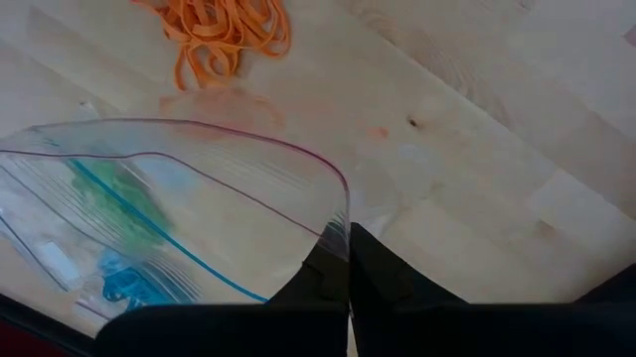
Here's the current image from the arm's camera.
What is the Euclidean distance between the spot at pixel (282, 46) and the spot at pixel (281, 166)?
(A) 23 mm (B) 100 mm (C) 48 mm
(B)

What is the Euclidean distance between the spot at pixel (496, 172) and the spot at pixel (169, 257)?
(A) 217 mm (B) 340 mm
(B)

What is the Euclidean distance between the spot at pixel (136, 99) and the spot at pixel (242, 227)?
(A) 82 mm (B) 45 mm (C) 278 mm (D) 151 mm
(D)

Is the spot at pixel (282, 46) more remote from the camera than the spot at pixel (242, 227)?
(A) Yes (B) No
(B)

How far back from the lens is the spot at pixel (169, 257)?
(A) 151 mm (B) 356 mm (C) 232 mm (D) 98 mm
(B)

